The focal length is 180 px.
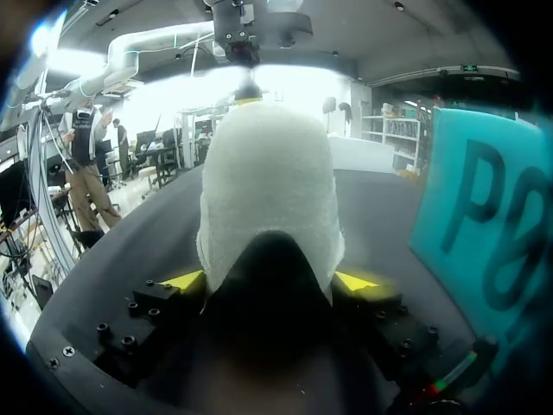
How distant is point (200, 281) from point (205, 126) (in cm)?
482.2

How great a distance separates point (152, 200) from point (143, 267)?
0.675 feet

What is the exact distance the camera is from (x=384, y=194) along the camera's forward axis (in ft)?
1.078

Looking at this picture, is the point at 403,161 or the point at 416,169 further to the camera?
the point at 403,161

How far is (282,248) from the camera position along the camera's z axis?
6.9cm

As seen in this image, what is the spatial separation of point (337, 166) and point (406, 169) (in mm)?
3107

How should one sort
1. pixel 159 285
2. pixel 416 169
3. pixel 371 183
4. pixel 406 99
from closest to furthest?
pixel 159 285, pixel 371 183, pixel 416 169, pixel 406 99

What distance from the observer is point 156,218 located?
229 mm

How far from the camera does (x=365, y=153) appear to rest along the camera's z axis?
1.669 feet

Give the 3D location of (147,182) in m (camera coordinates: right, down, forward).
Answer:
(-2.616, -0.567, 3.215)

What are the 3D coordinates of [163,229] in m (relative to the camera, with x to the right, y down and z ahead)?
(-0.135, 0.025, 0.202)

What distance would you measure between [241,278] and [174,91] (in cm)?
483.2

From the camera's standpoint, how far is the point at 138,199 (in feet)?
7.843

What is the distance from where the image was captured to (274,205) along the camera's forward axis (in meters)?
0.071

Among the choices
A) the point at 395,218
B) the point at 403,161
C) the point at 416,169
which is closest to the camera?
the point at 395,218

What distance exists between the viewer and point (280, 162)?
0.069m

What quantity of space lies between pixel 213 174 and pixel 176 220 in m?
0.188

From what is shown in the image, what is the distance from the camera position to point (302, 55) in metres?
3.495

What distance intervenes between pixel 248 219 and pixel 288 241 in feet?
0.058

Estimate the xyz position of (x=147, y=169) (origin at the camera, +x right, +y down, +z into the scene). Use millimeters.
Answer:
(-1954, -643, 2371)

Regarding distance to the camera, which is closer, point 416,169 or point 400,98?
point 416,169

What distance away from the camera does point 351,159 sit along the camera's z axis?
0.515 metres

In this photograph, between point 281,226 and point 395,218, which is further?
point 395,218
